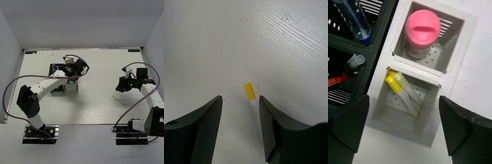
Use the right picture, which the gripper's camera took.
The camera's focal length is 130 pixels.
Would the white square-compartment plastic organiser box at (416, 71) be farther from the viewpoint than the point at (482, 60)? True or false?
false

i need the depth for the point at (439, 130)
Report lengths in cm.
31.0 centimetres

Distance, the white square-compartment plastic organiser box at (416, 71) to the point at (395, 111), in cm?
11.7 centimetres

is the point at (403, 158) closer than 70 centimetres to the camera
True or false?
true

